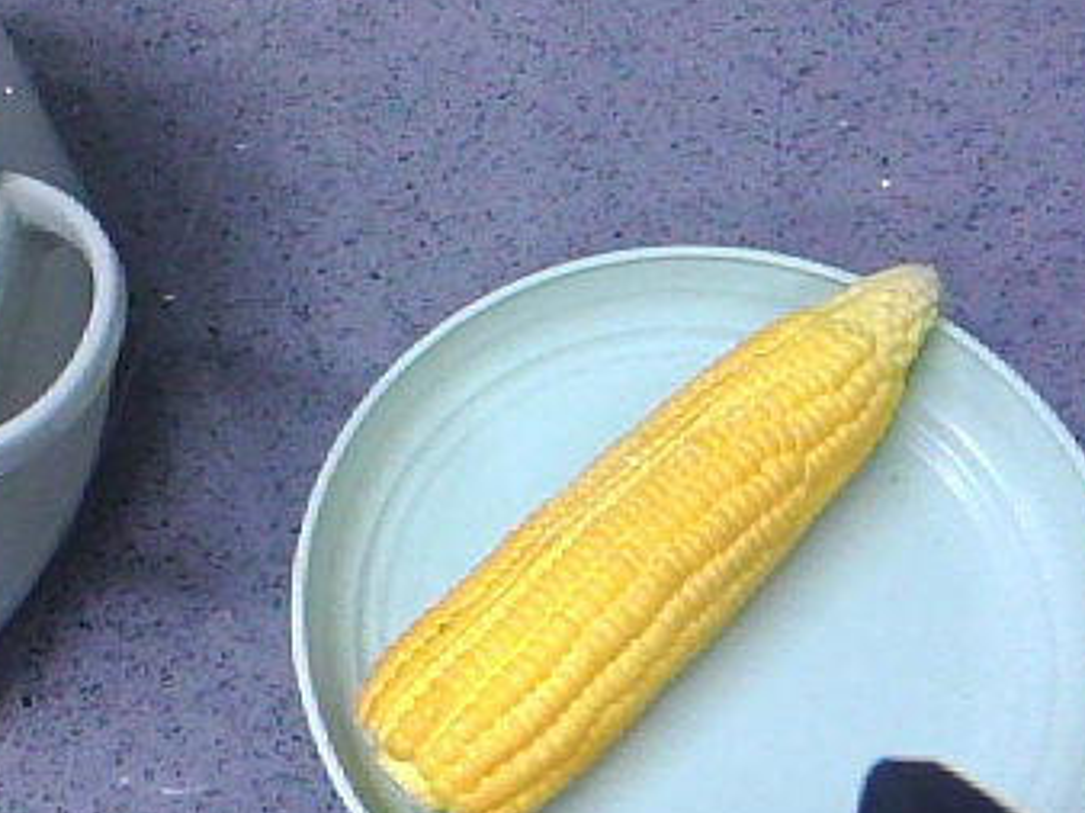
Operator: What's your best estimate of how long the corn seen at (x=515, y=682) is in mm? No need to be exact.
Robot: Estimated 178mm.
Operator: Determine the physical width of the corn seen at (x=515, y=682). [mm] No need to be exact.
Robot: Around 47mm, I'd say.
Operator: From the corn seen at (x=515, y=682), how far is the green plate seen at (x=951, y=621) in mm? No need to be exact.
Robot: It's about 115mm.
